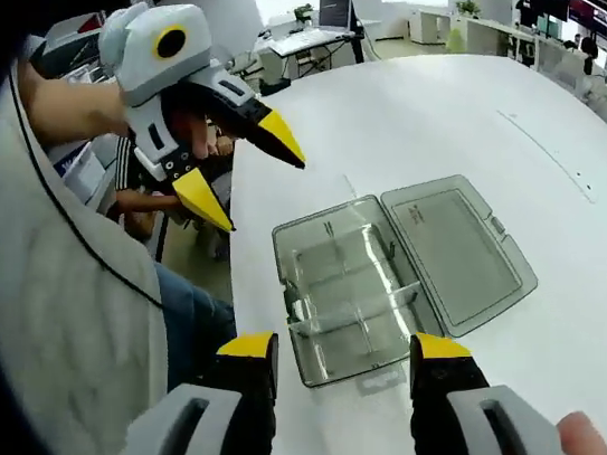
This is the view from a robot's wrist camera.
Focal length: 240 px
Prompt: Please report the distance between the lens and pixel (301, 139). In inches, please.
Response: I'd estimate 16.9 in.

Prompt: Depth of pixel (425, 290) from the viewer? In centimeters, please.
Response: The depth is 17.0 cm.

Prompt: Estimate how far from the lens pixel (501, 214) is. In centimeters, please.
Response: 22.2 cm from the camera.

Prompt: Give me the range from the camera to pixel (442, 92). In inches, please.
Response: 16.7 in or so.

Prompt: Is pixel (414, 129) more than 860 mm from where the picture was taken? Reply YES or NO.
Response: NO

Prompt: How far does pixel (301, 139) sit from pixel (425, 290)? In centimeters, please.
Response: Just about 35.5 cm.

